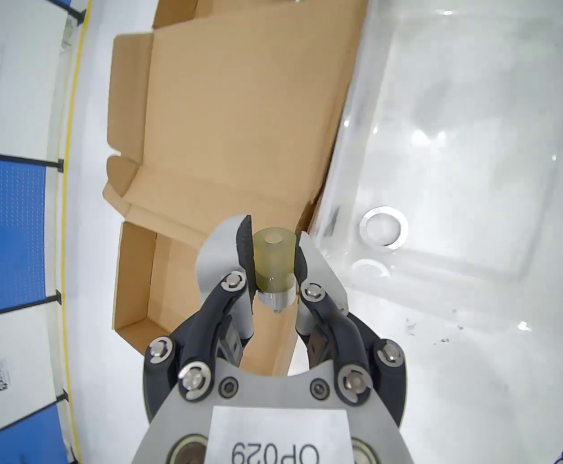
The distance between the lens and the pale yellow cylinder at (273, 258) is 12 cm.
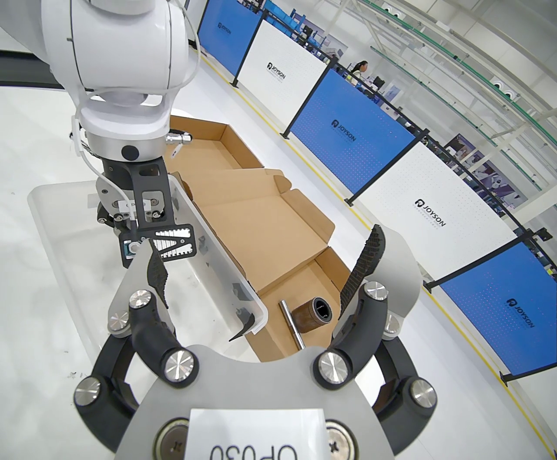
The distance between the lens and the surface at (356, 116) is 250 cm.
